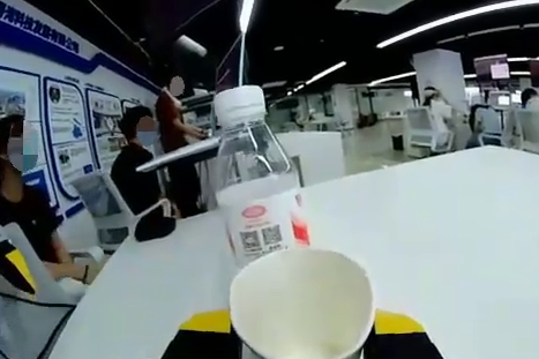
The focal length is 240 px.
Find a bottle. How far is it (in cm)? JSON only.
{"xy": [259, 194], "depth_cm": 13.9}
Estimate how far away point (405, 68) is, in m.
4.802
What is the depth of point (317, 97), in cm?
487.0
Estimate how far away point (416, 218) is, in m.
0.313
